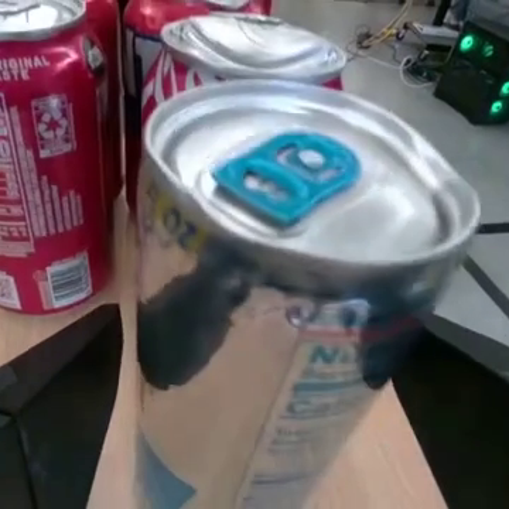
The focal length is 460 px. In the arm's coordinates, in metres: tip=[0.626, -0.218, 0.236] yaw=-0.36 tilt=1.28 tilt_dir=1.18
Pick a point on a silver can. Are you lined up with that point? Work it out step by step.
Silver can: pixel (287, 269)
Where the gripper would land if lowered straight down: below the image
Gap right in the image ≈ -0.003 m
Gap up in the image ≈ -0.021 m (as if seen from straight overhead; perspective puts the point's pixel above the landing spot)
Image right, in the arm's axes = (cos(yaw), sin(yaw)) = (cos(-0.36), sin(-0.36)) = (0.936, -0.352)
Image up, in the arm's axes = (-sin(yaw), cos(yaw)) = (0.352, 0.936)
Move = gap right × image right + gap up × image up = -0.003 × (0.936, -0.352) + (-0.021) × (0.352, 0.936) = (-0.010, -0.019) m
Target = tip + move = (0.626, -0.218) + (-0.010, -0.019) = (0.616, -0.237) m
Length of the move = √((-0.010)² + (-0.019)²) = 0.021 m
Lined up (within 0.02 m)? 0.021 ≥ 0.02, so no
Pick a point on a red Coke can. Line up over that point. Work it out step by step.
Red Coke can: pixel (12, 156)
Where the gripper would land if lowered straight down: below the image
Gap right in the image ≈ -0.078 m
Gap up in the image ≈ 0.066 m
Image right, in the arm's axes = (cos(yaw), sin(yaw)) = (cos(-0.36), sin(-0.36)) = (0.936, -0.352)
Image up, in the arm's axes = (-sin(yaw), cos(yaw)) = (0.352, 0.936)
Move = gap right × image right + gap up × image up = -0.078 × (0.936, -0.352) + 0.066 × (0.352, 0.936) = (-0.050, 0.089) m
Target = tip + move = (0.626, -0.218) + (-0.050, 0.089) = (0.576, -0.129) m
Length of the move = √((-0.050)² + 0.089²) = 0.102 m
Lined up before moving (within 0.02 m)? 0.102 ≥ 0.02, so no
